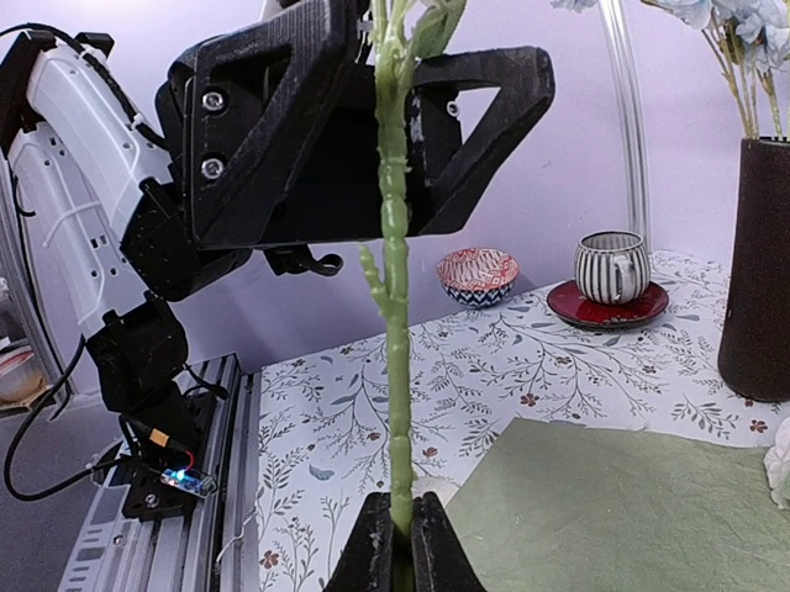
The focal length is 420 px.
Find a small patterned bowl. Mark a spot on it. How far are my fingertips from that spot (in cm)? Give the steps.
Where the fingertips would meet: at (402, 508), depth ≈ 9.3 cm
Small patterned bowl: at (475, 276), depth ≈ 58.9 cm
Ahead = object depth - fingertip depth = 58.9 - 9.3 = 49.6 cm
Right of the fingertips ≈ 11.0 cm
Down from the fingertips ≈ -7.6 cm
Total distance = sqrt(ahead^2 + right^2 + down^2) = sqrt(49.6^2 + 11.0^2 + (-7.6)^2) = 51.4 cm
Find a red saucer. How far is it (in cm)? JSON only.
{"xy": [569, 302], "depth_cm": 50.3}
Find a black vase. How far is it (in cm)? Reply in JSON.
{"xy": [756, 339], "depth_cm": 25.1}
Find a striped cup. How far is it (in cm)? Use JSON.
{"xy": [612, 265], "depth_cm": 44.2}
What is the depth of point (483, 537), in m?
0.211
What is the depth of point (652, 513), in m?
0.201
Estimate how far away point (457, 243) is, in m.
0.622
